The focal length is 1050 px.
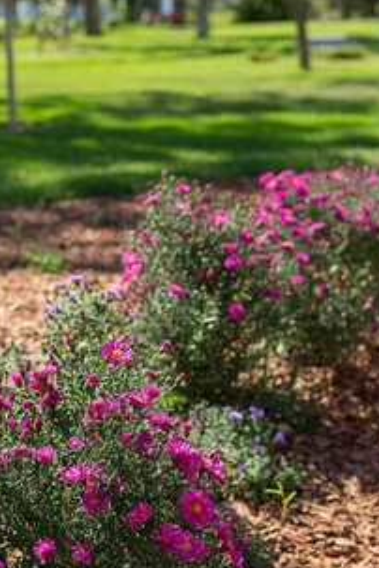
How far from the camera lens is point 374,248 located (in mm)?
5259

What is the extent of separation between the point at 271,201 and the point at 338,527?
1952 millimetres

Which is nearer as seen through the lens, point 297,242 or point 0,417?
point 0,417

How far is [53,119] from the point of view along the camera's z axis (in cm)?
1244

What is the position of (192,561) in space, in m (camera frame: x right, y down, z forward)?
(0.01, 0.64, 2.40)

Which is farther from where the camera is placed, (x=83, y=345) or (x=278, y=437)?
(x=278, y=437)

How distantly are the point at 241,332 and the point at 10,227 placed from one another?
3115 mm

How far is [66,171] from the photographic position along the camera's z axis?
862 centimetres

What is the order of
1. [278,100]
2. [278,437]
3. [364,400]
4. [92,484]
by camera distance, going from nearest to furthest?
[92,484] → [278,437] → [364,400] → [278,100]

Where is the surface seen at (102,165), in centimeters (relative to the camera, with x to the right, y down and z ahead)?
(-74, -100, 889)

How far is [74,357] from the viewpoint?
2999 mm

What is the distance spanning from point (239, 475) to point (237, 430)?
0.32 metres

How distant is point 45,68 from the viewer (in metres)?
22.1

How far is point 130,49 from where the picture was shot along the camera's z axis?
29453 mm

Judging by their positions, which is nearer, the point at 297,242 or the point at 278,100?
the point at 297,242

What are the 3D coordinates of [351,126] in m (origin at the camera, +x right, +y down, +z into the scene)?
(1.75, -1.70, 11.62)

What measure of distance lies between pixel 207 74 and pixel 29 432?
18.5 m

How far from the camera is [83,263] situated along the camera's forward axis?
6094 millimetres

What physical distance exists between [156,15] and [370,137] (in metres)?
51.8

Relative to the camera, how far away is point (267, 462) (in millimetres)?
3785

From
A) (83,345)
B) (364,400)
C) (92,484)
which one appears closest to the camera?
(92,484)

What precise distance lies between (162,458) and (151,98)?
13.1 m

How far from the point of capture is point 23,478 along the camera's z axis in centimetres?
228
